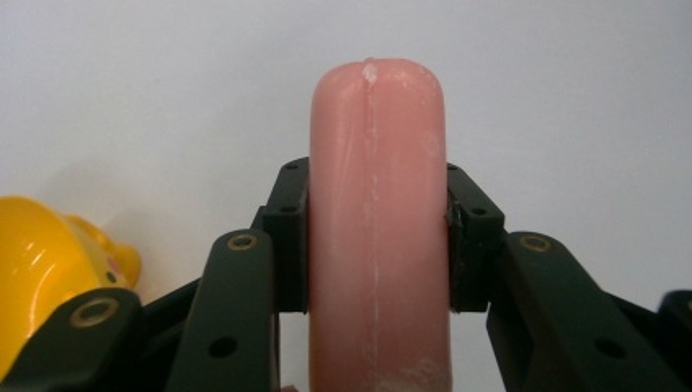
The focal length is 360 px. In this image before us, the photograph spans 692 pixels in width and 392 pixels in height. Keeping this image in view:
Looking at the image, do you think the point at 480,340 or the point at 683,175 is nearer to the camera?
the point at 480,340

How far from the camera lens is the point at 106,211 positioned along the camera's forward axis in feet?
0.690

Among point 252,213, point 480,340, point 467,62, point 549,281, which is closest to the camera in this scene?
point 549,281

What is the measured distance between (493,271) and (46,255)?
0.656ft

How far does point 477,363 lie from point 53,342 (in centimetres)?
18.7

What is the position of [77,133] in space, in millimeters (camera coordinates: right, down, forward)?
(-171, -40, 224)

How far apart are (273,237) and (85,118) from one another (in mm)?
220

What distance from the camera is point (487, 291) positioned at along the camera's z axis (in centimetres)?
8.1

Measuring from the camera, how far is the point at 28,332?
0.554 feet

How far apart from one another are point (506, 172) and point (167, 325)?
199 millimetres

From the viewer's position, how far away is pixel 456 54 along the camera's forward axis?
23.4cm

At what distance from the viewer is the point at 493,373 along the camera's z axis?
18.4cm

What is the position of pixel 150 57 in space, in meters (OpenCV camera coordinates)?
(-0.132, -0.093, 0.238)

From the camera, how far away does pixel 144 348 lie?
62 millimetres

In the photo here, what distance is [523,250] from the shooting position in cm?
7.2

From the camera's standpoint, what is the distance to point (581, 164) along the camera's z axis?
213mm

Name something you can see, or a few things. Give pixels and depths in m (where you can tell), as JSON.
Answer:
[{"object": "glossy yellow rounded plastic toy", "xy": [49, 276], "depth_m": 0.173}, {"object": "pink sausage", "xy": [376, 237]}]

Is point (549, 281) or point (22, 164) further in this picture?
point (22, 164)
